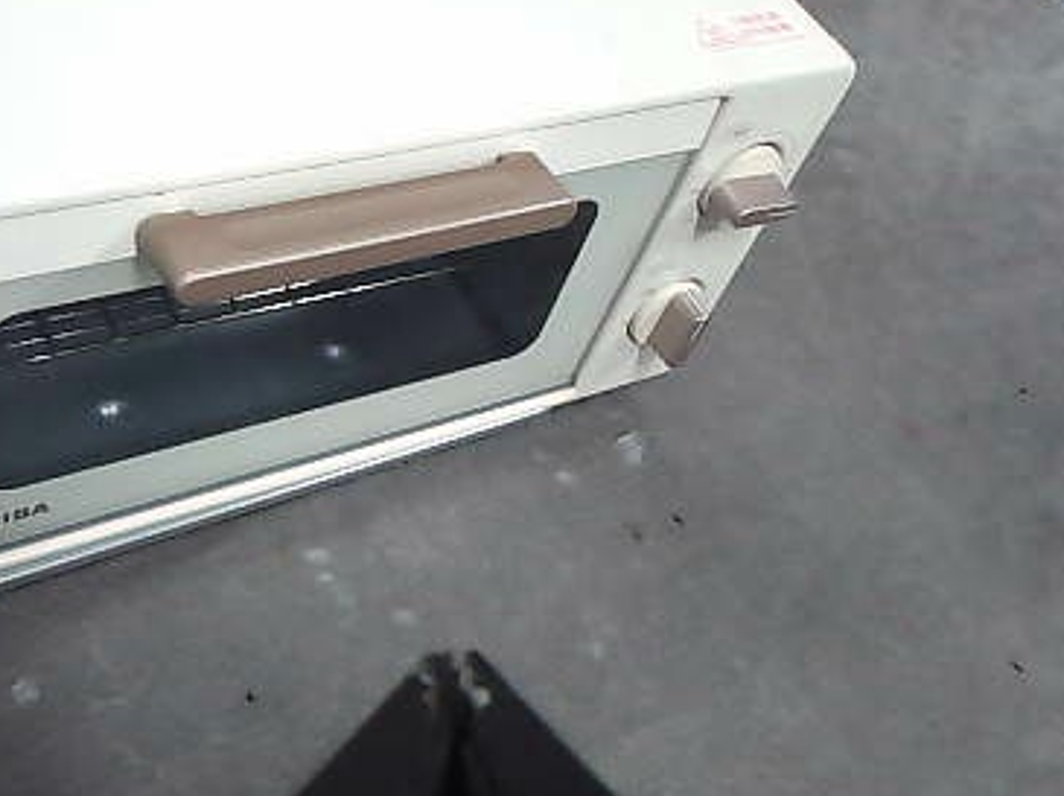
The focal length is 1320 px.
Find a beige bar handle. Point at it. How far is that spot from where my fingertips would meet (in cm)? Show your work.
Where the fingertips would meet: at (463, 749), depth ≈ 12.3 cm
Beige bar handle: at (220, 255), depth ≈ 36.3 cm
Ahead = object depth - fingertip depth = 36.3 - 12.3 = 24.0 cm
Right of the fingertips ≈ -6.5 cm
Down from the fingertips ≈ -7.8 cm
Straight-line distance = √(ahead² + right² + down²) = √(24.0² + (-6.5)² + (-7.8)²) = 26.1 cm
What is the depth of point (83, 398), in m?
0.422
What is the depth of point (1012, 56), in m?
0.977
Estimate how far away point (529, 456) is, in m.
0.606
